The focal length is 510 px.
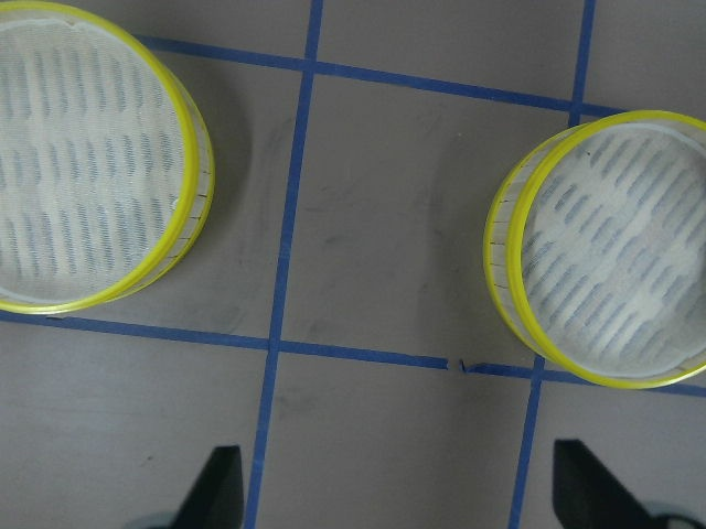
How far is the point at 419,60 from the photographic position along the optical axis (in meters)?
0.435

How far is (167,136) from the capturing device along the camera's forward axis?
39.4 centimetres

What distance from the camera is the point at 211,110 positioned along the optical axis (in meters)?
0.424

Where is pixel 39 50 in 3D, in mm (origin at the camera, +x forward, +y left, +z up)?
(382, 242, 159)

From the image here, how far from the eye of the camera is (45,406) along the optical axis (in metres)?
0.430

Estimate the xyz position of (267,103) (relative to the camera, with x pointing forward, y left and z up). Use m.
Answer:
(0.428, 0.077, 0.133)

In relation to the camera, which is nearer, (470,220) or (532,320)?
(532,320)

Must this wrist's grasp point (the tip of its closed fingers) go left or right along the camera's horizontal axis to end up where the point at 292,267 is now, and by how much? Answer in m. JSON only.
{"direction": "left", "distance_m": 0.068}

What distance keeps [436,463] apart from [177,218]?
0.307 m

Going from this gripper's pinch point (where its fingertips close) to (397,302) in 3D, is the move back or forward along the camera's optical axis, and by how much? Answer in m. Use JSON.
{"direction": "forward", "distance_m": 0.288}

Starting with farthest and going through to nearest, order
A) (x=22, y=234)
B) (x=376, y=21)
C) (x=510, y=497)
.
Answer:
(x=510, y=497) > (x=376, y=21) > (x=22, y=234)

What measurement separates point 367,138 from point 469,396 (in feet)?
0.806

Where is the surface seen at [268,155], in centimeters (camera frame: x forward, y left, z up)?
(43.1, 7.7, 8.9)

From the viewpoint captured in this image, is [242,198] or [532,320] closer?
[532,320]

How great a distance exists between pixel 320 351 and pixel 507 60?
30.1 centimetres

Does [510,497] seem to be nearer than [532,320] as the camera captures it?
No

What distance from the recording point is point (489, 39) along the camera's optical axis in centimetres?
43.9

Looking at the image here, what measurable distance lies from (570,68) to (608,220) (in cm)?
13.8

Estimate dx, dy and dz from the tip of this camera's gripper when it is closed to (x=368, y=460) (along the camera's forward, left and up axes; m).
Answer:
(0.295, 0.003, -0.118)

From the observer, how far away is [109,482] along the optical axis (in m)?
0.438

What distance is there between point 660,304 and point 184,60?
45.4 cm

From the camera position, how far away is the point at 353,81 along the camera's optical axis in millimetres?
432

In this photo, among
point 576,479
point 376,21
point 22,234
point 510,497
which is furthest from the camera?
point 510,497

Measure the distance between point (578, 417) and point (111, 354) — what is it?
418 mm

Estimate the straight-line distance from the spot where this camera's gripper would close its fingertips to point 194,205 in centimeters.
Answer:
28.2

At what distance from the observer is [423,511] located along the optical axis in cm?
46.1

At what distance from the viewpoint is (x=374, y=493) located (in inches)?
17.98
